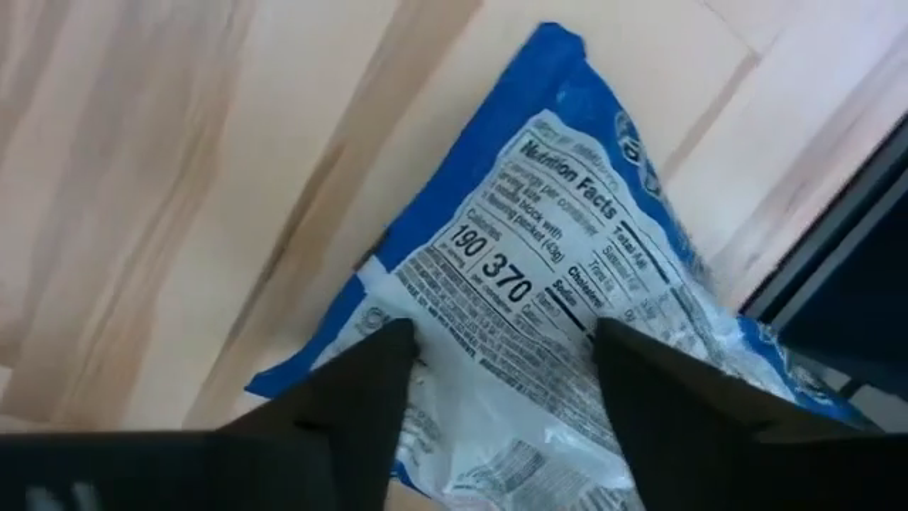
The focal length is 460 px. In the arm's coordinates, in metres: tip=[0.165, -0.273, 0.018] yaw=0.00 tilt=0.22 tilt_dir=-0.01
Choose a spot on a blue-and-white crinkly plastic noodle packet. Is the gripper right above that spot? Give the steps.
Blue-and-white crinkly plastic noodle packet: at (569, 270)
Going straight down, the gripper lands at: (501, 339)
Gap right in the picture ~ 0.013 m
Gap up in the picture ~ 0.018 m
Picture right, in the arm's axes = (cos(yaw), sin(yaw)) = (cos(0.00), sin(0.00)) = (1.000, 0.000)
Picture up, in the arm's axes = (-sin(yaw), cos(yaw)) = (0.000, 1.000)
Move = gap right * picture right + gap up * picture up = 0.013 * (1.000, 0.000) + 0.018 * (0.000, 1.000) = (0.013, 0.018) m
New position = tip + move = (0.165, -0.273) + (0.013, 0.018) = (0.178, -0.255) m
Length of the move = sqrt(0.013**2 + 0.018**2) = 0.022 m
Lined up (within 0.02 m)? 0.022 >= 0.02, so no
